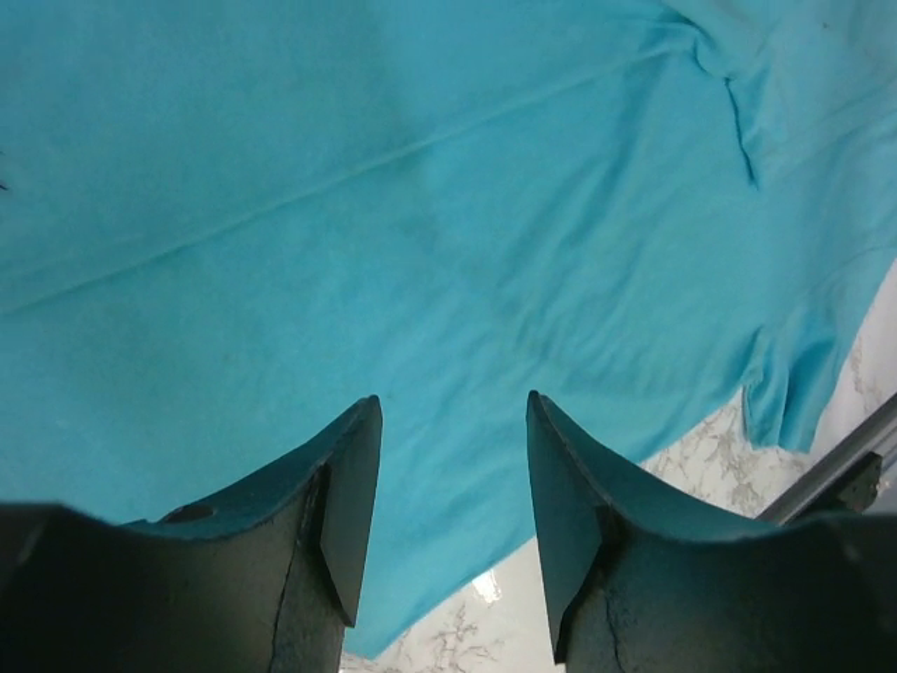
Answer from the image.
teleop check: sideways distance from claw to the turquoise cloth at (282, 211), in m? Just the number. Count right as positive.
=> -0.062
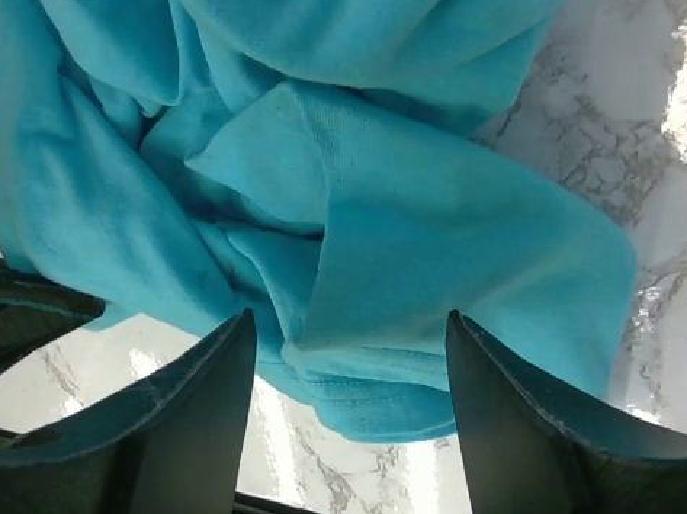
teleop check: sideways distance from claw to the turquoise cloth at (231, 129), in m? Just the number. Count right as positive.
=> -0.031
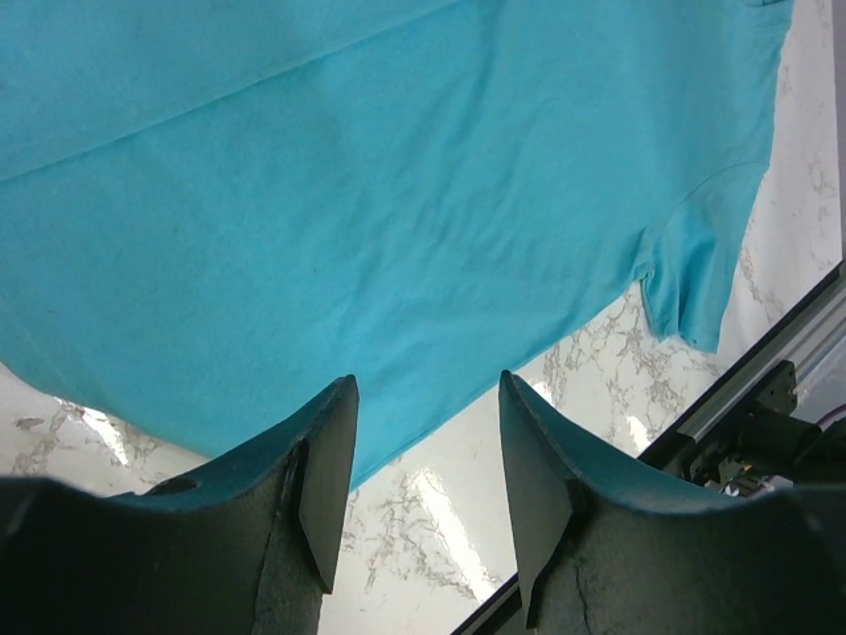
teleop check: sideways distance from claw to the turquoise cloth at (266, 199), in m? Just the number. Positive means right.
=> -0.083
